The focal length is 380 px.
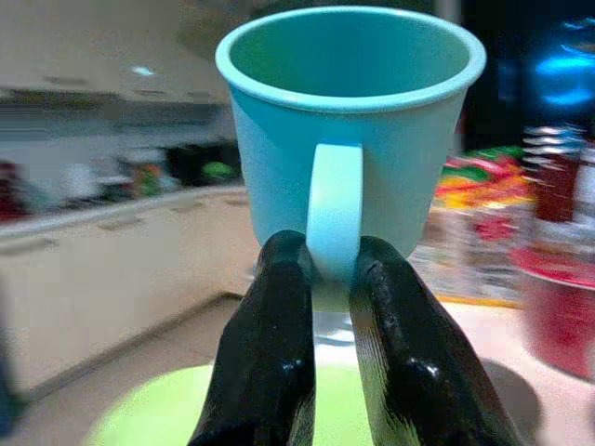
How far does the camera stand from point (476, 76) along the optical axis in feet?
0.327

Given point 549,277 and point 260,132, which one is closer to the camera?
point 260,132

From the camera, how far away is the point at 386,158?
0.338 feet

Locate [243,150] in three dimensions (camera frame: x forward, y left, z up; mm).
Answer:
(124, 18, 23)

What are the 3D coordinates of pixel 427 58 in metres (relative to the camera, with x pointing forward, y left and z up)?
(0.135, -0.046, 0.058)

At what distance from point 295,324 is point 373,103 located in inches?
2.23

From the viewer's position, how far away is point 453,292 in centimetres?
44.2

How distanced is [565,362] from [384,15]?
0.305 metres

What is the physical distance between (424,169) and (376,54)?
0.060 m

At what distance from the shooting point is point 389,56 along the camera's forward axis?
0.478 ft

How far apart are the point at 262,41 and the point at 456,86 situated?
73 millimetres

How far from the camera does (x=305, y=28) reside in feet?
0.465

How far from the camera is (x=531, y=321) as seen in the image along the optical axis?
32.4 cm

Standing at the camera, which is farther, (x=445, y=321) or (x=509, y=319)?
(x=509, y=319)

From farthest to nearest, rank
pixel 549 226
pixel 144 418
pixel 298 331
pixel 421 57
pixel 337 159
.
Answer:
pixel 549 226, pixel 144 418, pixel 421 57, pixel 337 159, pixel 298 331

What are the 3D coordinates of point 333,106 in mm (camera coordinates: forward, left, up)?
(91, -9, 28)

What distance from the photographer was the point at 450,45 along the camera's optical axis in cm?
12.3

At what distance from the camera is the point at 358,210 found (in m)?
0.084

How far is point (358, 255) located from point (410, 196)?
46 millimetres

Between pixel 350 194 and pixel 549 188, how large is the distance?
392mm

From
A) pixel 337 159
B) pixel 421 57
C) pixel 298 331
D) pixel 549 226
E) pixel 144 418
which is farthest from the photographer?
pixel 549 226

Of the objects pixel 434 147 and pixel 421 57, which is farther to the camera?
pixel 421 57

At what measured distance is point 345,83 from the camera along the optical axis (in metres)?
0.156
